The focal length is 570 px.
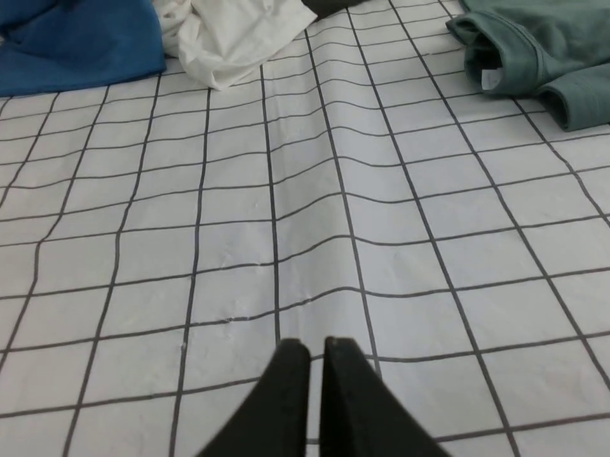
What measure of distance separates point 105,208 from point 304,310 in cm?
17.4

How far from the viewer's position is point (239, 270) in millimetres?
327

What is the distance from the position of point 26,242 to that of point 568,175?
34.5 cm

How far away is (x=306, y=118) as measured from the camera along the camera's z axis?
0.442 m

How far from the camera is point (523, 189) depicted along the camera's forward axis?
353 mm

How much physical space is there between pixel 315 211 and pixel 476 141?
0.132 meters

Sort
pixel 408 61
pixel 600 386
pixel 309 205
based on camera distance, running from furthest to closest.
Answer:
pixel 408 61, pixel 309 205, pixel 600 386

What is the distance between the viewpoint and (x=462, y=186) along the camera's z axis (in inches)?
14.26

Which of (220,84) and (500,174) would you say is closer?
(500,174)

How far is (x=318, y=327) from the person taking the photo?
283mm

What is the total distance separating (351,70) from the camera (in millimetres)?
490

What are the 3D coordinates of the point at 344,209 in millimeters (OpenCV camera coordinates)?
(24, -11, 342)

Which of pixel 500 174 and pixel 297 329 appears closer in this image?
pixel 297 329

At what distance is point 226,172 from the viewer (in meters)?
0.406

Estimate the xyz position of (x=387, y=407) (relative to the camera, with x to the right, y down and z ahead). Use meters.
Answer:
(0.012, 0.027, 0.086)

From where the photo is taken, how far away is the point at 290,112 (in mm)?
455

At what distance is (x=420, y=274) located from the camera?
309mm

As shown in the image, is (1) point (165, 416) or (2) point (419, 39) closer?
(1) point (165, 416)

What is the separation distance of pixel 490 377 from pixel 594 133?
0.710ft

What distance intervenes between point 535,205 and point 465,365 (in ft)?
0.413

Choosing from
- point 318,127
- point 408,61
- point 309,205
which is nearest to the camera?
point 309,205

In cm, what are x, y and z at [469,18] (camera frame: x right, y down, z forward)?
(12.8, -16.3, 45.0)

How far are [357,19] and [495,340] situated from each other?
1.327 ft
